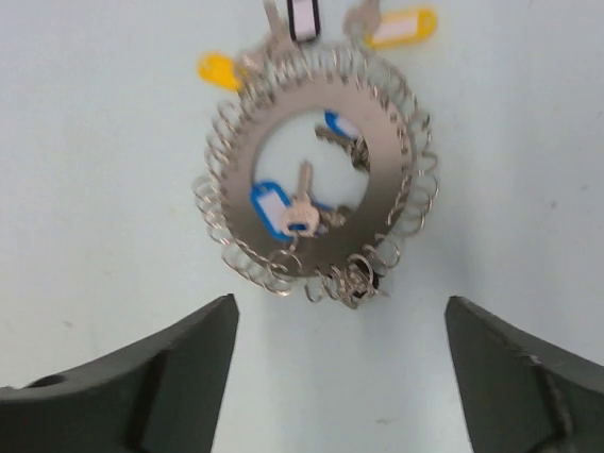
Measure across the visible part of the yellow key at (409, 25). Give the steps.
Real size ≈ 4.1 cm
Edges: (375, 32), (437, 20)
Size in pixels = √((437 − 375)² + (32 − 20)²) = 63 px
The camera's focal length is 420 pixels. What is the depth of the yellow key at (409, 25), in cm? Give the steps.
Distance from the camera = focal length × real size / size in pixels = 420 × 4.1 / 63 = 27.3 cm
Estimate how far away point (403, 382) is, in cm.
26.1
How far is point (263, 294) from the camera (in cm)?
29.4
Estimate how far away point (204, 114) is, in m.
0.319
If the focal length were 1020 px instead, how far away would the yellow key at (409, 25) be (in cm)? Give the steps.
Distance from the camera = focal length × real size / size in pixels = 1020 × 4.1 / 63 = 66.4 cm
